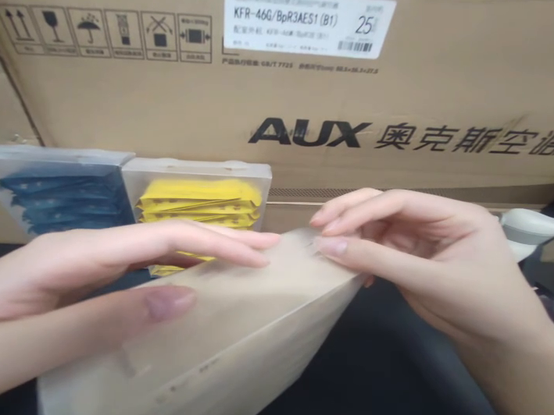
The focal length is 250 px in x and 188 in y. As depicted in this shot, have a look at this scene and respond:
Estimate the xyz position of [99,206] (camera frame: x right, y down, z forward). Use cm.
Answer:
(-20.4, -0.4, 26.0)

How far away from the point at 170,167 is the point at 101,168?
70mm

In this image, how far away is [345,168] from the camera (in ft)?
1.12

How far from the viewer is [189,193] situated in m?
0.26

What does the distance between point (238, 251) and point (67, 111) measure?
308 millimetres

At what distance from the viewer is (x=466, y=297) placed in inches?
4.38

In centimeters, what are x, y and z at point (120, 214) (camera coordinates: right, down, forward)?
(-18.5, 1.0, 27.0)

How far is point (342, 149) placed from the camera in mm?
324

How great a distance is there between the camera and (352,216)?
0.411ft

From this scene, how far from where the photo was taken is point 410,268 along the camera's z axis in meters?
0.11

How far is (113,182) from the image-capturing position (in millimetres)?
245

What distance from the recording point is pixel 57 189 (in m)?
0.24

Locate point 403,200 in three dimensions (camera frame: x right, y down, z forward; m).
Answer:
(0.060, -0.004, 0.131)

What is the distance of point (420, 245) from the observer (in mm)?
154

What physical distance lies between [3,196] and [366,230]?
1.203ft
